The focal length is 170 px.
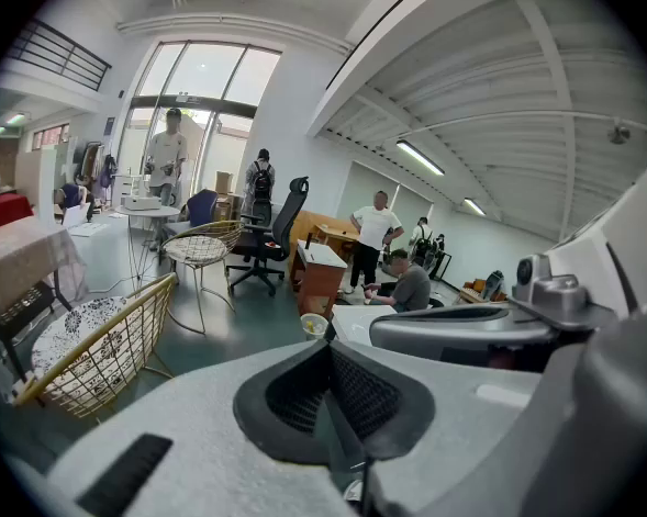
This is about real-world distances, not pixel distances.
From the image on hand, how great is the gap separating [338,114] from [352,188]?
178.3 cm

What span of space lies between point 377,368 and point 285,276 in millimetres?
2021

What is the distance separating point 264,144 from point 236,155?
729 millimetres

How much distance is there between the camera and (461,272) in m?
4.400

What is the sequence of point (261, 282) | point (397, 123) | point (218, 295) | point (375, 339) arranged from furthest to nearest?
point (397, 123) → point (261, 282) → point (218, 295) → point (375, 339)

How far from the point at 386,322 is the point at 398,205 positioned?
5.218 meters

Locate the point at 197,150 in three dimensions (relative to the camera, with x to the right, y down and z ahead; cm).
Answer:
(-274.2, -232.3, 273.2)

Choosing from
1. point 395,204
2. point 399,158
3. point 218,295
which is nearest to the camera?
point 218,295

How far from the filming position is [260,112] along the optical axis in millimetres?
2795

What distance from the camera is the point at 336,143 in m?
3.490

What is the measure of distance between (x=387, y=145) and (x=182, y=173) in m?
4.322

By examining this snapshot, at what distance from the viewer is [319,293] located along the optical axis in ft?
5.378

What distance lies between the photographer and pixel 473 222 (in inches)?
165.06

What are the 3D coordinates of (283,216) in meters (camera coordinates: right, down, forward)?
(-0.395, -0.417, 1.612)

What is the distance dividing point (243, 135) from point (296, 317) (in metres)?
4.104

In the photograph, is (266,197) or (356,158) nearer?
(266,197)

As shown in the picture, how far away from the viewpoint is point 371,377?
0.217 ft

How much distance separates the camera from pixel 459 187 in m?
3.503

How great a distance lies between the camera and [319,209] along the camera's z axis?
395.7 centimetres

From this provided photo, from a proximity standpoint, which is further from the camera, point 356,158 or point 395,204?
point 395,204

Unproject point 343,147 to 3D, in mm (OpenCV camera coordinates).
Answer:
(462, -2685, 3563)

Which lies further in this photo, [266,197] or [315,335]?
[266,197]

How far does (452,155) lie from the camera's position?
2.333 m
